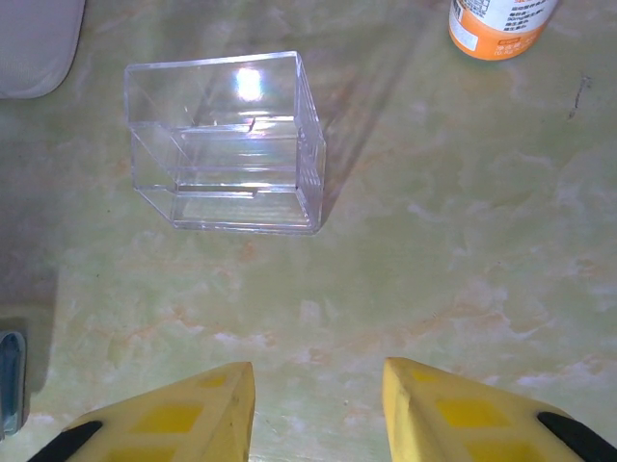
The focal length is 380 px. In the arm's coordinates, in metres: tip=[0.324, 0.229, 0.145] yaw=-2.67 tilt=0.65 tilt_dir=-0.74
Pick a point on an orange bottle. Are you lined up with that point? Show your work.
Orange bottle: at (496, 24)
Where the gripper would land if lowered straight down: (376, 330)
Error right in the picture ≈ 0.073 m
Error up in the picture ≈ 0.154 m
Picture right, in the arm's axes = (cos(yaw), sin(yaw)) = (cos(-2.67), sin(-2.67)) = (-0.891, -0.454)
Picture up, in the arm's axes = (-sin(yaw), cos(yaw)) = (0.454, -0.891)
Move = error right × picture right + error up × picture up = 0.073 × (-0.891, -0.454) + 0.154 × (0.454, -0.891) = (0.005, -0.170) m
Goal = tip + move = (0.324, 0.229) + (0.005, -0.170) = (0.329, 0.059) m
Distance to move = √(0.005² + (-0.170)²) = 0.170 m
Lined up (within 0.02 m)? 0.170 ≥ 0.02, so no
